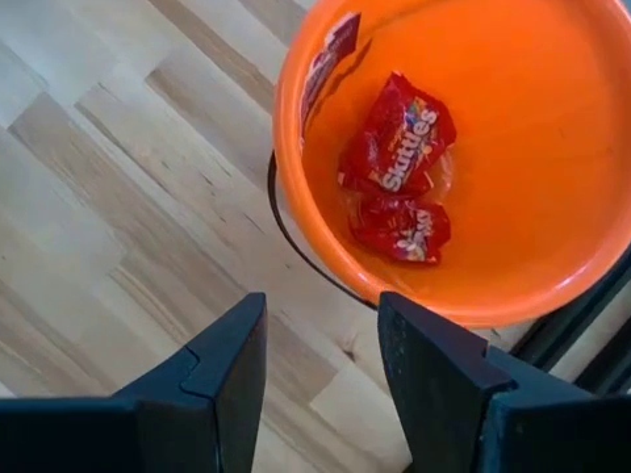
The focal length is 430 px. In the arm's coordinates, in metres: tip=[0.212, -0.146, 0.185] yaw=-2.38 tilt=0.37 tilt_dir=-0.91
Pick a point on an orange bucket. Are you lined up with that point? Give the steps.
Orange bucket: pixel (477, 157)
Going straight down, the gripper lands at: (293, 265)
Error right in the image ≈ 0.121 m
Error up in the image ≈ 0.074 m
Image right, in the arm's axes = (cos(yaw), sin(yaw)) = (cos(-2.38), sin(-2.38)) = (-0.724, -0.690)
Image up, in the arm's axes = (-sin(yaw), cos(yaw)) = (0.690, -0.724)
Move = error right × image right + error up × image up = 0.121 × (-0.724, -0.690) + 0.074 × (0.690, -0.724) = (-0.037, -0.137) m
New position = tip + move = (0.212, -0.146) + (-0.037, -0.137) = (0.175, -0.283) m
Length of the move = √((-0.037)² + (-0.137)²) = 0.142 m
Lined up (within 0.02 m)? 0.142 ≥ 0.02, so no
